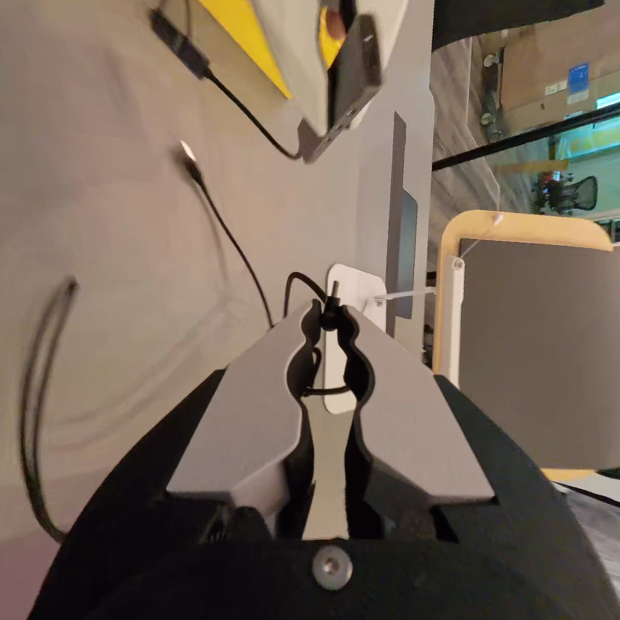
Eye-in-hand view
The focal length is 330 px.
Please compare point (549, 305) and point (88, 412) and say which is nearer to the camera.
Point (88, 412)
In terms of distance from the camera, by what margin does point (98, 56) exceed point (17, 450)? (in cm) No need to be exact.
About 6cm
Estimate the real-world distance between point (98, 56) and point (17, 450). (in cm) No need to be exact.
About 30cm
